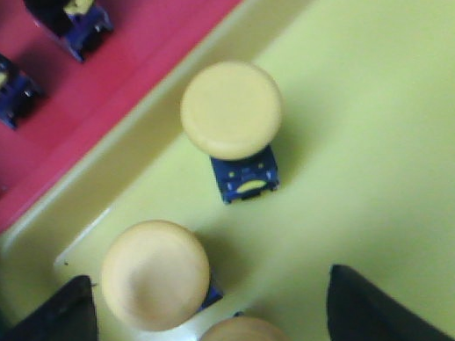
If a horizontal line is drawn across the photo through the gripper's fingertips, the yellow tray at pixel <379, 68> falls above it.
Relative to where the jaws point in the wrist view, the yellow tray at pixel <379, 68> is 4.7cm up.
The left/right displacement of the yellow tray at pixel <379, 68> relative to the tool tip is 9.0cm to the right.
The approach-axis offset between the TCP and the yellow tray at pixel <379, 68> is 14.8cm.
